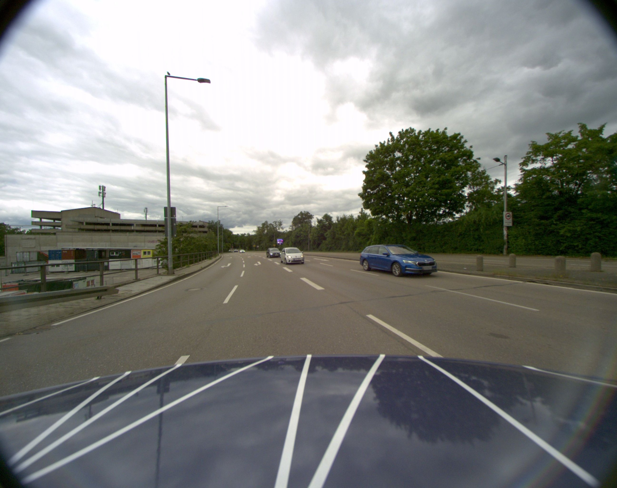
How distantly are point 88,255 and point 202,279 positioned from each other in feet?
250

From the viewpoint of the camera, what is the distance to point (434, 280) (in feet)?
30.3

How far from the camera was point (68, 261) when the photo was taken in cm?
5690

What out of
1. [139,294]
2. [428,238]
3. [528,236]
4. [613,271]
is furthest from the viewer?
[428,238]

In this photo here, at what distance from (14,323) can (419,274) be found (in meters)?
12.5

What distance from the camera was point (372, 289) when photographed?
781 cm

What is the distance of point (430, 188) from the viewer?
22.4 meters

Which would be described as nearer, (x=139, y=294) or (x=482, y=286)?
(x=482, y=286)

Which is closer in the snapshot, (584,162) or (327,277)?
(327,277)

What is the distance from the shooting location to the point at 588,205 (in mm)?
14399

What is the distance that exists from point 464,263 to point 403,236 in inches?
542

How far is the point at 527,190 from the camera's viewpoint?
17887 mm

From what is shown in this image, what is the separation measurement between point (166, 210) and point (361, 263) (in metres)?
11.4

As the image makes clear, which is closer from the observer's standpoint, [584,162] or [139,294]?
[139,294]

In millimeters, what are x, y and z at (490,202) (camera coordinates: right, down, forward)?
(18351, -4432, 21981)

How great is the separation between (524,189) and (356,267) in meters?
16.3

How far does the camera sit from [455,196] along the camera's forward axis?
21951mm

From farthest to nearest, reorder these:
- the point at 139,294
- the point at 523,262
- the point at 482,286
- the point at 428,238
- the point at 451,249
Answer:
the point at 428,238, the point at 451,249, the point at 523,262, the point at 139,294, the point at 482,286

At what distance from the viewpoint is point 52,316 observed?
18.3ft

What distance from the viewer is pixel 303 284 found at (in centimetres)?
934

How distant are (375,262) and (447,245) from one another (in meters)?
17.8

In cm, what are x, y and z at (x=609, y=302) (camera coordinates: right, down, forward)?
(742, 139, 535)

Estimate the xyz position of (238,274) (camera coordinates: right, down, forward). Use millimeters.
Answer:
(-4570, 1794, 13954)
